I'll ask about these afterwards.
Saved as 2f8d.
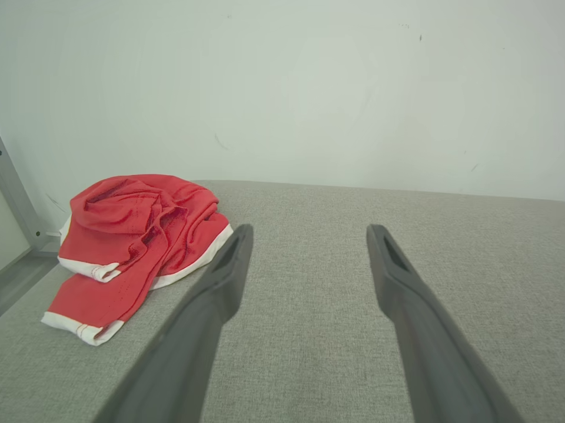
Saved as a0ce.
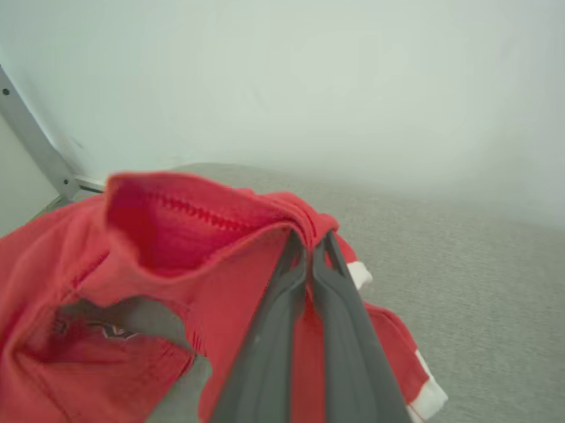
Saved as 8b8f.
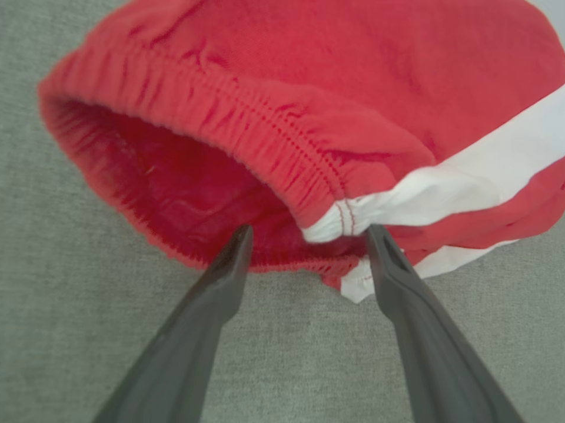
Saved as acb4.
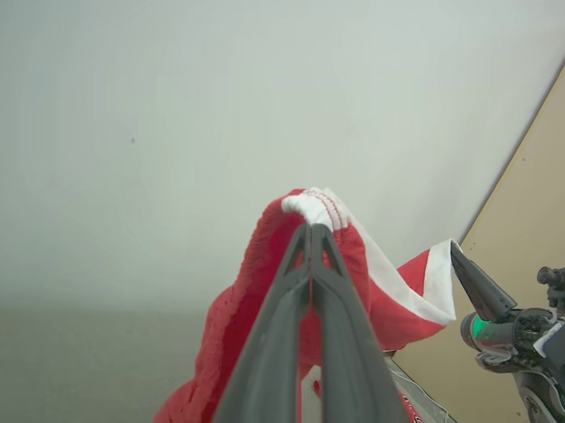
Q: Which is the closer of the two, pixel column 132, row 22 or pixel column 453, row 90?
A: pixel column 132, row 22
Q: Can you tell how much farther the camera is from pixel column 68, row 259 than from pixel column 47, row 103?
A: 9.5 cm
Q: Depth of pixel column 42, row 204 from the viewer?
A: 47.1 cm
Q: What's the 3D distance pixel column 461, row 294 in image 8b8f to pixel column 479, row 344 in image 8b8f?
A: 3.2 cm
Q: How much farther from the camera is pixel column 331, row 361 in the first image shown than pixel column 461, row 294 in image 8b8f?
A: 5.8 cm
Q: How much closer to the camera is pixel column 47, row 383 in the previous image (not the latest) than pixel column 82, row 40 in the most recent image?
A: 32.9 cm
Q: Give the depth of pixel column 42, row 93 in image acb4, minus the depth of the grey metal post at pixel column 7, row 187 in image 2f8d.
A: -24.1 cm
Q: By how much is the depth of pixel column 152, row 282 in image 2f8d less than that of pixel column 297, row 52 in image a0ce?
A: 8.8 cm
